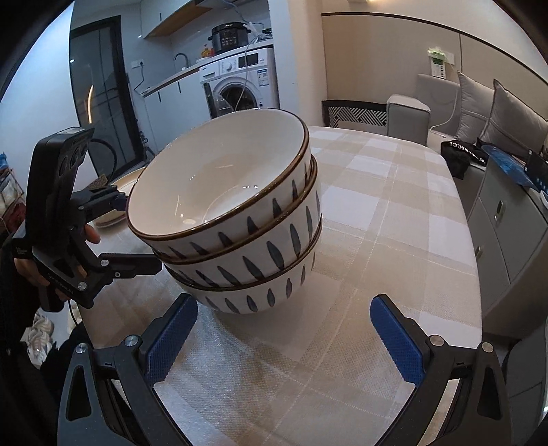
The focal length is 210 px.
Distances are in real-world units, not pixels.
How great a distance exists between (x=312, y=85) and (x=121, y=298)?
149.1 centimetres

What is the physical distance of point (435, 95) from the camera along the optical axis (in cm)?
85.6

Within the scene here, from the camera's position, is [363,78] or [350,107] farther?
[350,107]

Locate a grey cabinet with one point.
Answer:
[507,233]

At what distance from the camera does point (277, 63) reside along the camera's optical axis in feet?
3.009

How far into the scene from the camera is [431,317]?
136 mm

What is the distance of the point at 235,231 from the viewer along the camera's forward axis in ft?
0.267

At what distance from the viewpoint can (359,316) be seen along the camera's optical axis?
0.151 meters

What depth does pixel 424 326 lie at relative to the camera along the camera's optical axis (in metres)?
0.133

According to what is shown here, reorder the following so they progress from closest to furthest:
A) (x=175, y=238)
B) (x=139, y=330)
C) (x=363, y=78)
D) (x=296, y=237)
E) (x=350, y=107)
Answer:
1. (x=175, y=238)
2. (x=296, y=237)
3. (x=139, y=330)
4. (x=363, y=78)
5. (x=350, y=107)

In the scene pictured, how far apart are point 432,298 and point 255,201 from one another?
0.174 metres

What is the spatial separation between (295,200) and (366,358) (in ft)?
0.396

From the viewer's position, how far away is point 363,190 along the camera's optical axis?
0.286 meters

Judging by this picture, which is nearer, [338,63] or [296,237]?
[296,237]

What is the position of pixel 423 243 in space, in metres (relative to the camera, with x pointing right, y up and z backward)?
(0.156, -0.006, -0.198)

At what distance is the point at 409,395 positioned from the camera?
0.313ft

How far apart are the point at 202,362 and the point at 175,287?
87 mm

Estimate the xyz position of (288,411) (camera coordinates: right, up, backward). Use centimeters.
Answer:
(0.3, -11.4, -10.3)
